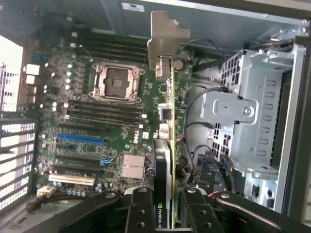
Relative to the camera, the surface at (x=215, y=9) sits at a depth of 0.231 meters.
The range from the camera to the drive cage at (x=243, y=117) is 0.304 meters.
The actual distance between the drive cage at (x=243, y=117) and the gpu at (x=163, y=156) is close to 0.218 meters.
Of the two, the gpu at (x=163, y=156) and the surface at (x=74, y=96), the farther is the surface at (x=74, y=96).
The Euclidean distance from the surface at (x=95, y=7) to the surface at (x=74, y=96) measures 0.168 meters.
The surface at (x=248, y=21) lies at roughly 0.251 meters from the camera.
